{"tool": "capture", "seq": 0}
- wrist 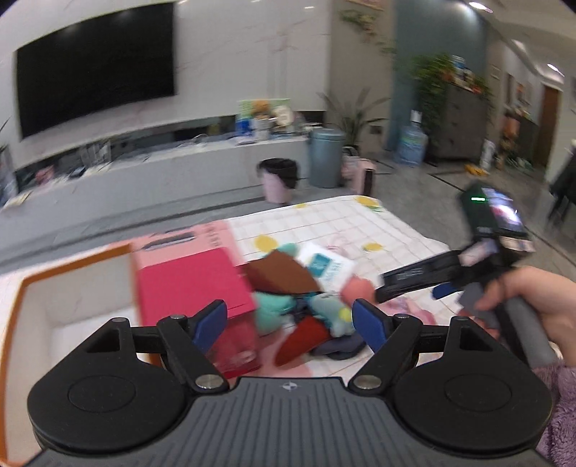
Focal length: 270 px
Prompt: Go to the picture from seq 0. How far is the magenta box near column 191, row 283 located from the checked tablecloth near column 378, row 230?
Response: About 0.440 metres.

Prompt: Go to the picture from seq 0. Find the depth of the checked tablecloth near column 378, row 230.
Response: About 0.578 metres.

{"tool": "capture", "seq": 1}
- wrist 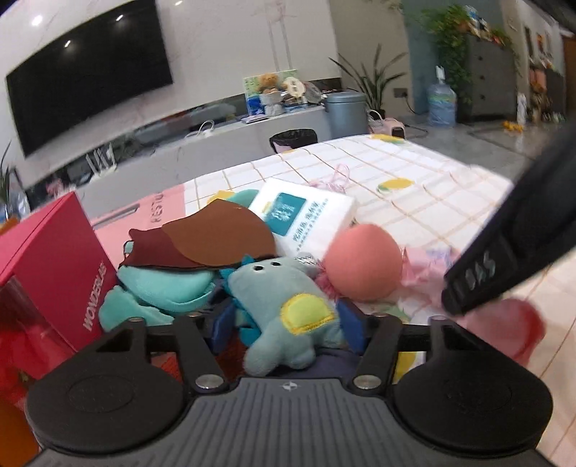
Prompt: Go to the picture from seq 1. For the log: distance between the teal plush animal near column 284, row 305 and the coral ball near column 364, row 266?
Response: About 0.062 metres.

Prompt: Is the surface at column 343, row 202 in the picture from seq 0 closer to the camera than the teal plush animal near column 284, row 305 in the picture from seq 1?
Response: No.

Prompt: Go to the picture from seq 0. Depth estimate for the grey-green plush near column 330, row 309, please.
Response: About 0.333 metres.

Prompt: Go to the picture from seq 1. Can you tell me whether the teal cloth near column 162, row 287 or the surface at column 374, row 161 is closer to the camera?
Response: The teal cloth near column 162, row 287.

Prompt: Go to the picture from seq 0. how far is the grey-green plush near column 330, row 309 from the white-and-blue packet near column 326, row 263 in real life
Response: About 0.111 metres.

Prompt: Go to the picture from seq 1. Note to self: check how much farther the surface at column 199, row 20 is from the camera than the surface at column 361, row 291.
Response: About 1.040 metres.

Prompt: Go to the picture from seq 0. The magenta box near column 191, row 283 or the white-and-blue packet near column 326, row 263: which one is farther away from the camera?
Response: The white-and-blue packet.

